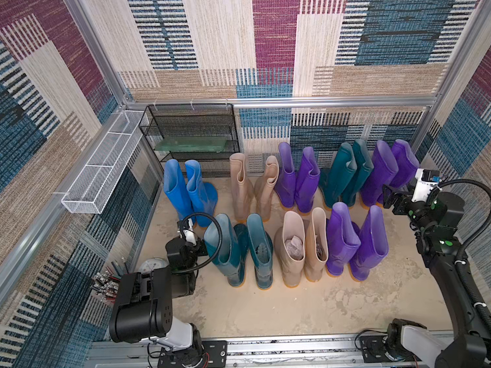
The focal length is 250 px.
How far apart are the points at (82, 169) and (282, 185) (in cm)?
64.0
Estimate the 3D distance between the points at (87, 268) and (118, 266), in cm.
8.9
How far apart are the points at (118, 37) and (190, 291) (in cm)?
81.8
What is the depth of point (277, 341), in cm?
78.7
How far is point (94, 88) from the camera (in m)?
0.809
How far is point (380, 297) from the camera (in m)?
0.855
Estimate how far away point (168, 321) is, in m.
0.476
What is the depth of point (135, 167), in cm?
104.5
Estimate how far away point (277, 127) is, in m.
1.074
